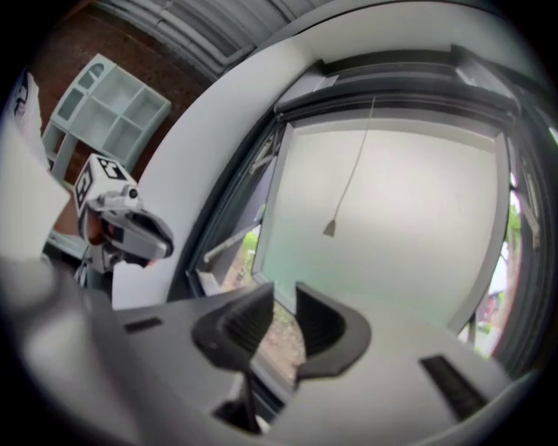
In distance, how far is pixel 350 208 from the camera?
38.5 centimetres

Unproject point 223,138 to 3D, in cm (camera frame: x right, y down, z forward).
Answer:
(-22.8, -31.8, 44.4)

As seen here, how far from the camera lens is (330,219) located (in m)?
0.43

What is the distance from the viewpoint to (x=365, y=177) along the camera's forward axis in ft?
1.16

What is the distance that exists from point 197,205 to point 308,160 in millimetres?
471

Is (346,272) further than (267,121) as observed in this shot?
No

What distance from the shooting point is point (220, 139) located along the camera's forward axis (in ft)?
1.43

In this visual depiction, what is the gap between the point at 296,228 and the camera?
1.722 feet

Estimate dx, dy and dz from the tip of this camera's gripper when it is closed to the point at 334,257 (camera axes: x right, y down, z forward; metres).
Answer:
(0.182, 0.072, 0.305)

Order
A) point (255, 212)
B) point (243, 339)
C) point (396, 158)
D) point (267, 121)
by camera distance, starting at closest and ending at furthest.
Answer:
point (243, 339) < point (396, 158) < point (267, 121) < point (255, 212)

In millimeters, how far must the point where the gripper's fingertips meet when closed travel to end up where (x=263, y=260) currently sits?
579

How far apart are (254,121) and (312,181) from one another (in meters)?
0.38

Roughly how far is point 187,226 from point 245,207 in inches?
9.95

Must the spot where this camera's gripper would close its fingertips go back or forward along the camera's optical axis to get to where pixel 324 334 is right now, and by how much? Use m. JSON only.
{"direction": "back", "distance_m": 0.038}

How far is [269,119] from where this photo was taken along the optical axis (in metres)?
0.50

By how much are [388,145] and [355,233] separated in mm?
291

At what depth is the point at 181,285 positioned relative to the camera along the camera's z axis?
438 millimetres

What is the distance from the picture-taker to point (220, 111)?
1.283 ft

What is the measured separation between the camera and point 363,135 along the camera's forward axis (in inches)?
13.78

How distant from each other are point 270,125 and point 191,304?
0.63m

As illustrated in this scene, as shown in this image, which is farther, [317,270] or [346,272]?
[317,270]

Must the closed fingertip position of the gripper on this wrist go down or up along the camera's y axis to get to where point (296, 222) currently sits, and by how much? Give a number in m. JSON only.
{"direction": "up", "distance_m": 0.042}

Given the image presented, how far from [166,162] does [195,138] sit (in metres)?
0.13

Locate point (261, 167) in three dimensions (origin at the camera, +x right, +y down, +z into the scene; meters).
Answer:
(-0.087, -0.230, 0.553)

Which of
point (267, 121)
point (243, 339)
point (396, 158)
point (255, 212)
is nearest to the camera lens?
point (243, 339)

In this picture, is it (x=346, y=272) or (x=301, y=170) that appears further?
(x=301, y=170)

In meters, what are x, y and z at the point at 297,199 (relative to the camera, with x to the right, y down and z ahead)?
(0.065, -0.081, 0.530)
